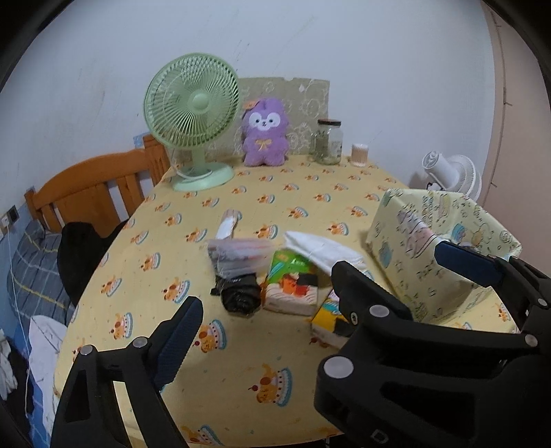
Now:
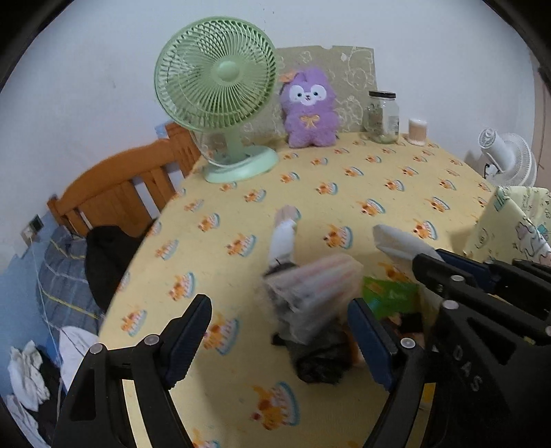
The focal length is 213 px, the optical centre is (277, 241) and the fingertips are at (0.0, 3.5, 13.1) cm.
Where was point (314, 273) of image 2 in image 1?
[237, 242]
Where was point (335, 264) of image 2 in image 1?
[254, 240]
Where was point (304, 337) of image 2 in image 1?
[228, 276]
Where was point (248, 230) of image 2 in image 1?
[203, 225]
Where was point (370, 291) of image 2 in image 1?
[278, 259]
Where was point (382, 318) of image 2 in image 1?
[283, 274]
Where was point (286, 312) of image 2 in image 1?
[216, 261]
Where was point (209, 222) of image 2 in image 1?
[173, 219]
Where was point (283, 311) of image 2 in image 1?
[215, 261]
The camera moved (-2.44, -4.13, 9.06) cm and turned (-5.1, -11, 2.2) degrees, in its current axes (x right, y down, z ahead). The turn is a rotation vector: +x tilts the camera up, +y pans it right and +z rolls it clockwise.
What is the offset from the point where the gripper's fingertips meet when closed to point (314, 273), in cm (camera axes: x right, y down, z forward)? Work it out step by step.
Match in image 1: (237, 242)
Lens distortion: small
Corrected for the turn = (237, 242) rotated by (5.1, 11, -2.2) degrees = (278, 224)
Parallax in y = 224 - 273 = -49 px
Pixels from centre = 224 - 241 = -17 px
Depth = (focal length × move down - pixels from centre × move ahead) / parallax = (213 × (-4.13) - (-17) × 9.06) / (-49) = (-879.69 - (-154.02)) / (-49) = -725.67 / (-49) = 14.8 cm
Right of the camera = (x - centre x) × depth / focal length = (314 - 277) × 14.8 / 213 = 2.6 cm
Down from the camera = (y - centre y) × depth / focal length = (273 - 241) × 14.8 / 213 = 2.2 cm
From the fingertips = (right, down, depth) - fingertips = (2.6, 2.2, 14.8) - (0.0, 3.5, 13.1) = (2.6, -1.3, 1.7) cm
If I closed now, would that point be between the fingertips? no
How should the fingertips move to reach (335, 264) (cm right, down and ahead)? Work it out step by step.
Match in image 1: (254, 240)
Lens distortion: small
Corrected for the turn = (254, 240) rotated by (5.1, 11, -2.2) degrees = (295, 221)
Parallax in y = 221 - 264 = -43 px
Pixels from centre = 221 - 241 = -20 px
Depth = (focal length × move down - pixels from centre × move ahead) / parallax = (213 × (-4.13) - (-20) × 9.06) / (-43) = (-879.69 - (-181.2)) / (-43) = -698.49 / (-43) = 16.2 cm
Right of the camera ≈ 4.5 cm
Down from the camera ≈ 1.9 cm
From the fingertips = (right, down, depth) - fingertips = (4.5, 1.9, 16.2) - (0.0, 3.5, 13.1) = (4.5, -1.6, 3.1) cm
If I closed now, would that point be between the fingertips? no
